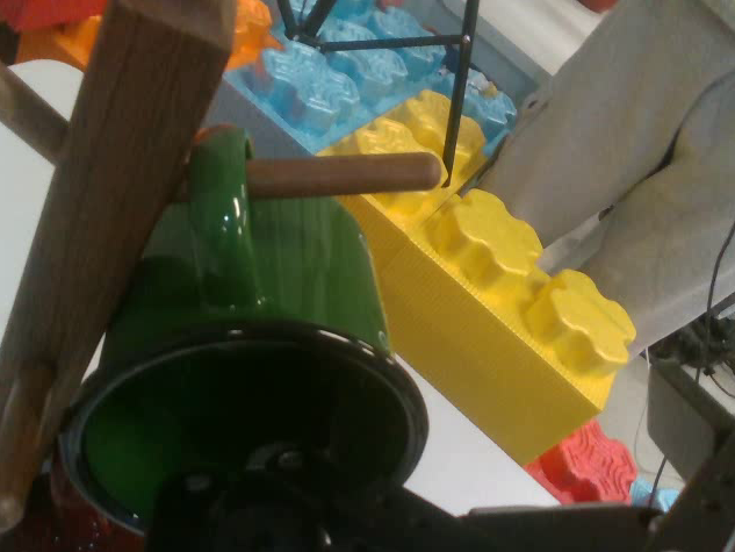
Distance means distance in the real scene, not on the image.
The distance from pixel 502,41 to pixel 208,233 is 1.105 metres.
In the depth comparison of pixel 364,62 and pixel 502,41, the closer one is pixel 364,62.
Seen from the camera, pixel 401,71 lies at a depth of 1.014 metres.
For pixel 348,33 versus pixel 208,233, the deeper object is pixel 348,33.
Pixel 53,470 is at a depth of 0.238 metres.
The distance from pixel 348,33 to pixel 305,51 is 0.152 metres.
